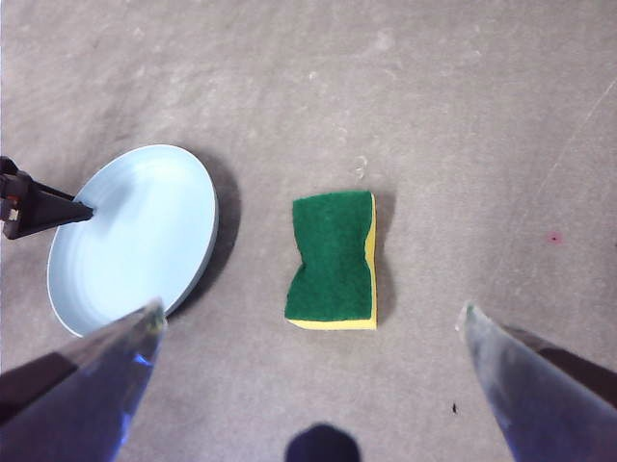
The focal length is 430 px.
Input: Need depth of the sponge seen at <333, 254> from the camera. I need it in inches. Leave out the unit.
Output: 12.5
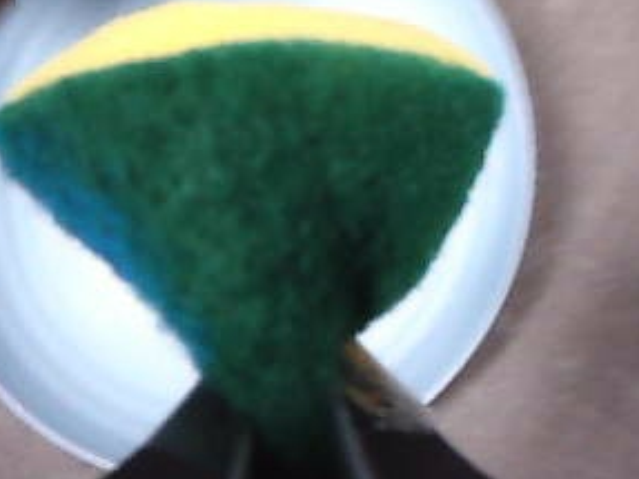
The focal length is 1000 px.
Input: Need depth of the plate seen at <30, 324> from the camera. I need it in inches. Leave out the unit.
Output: 13.2
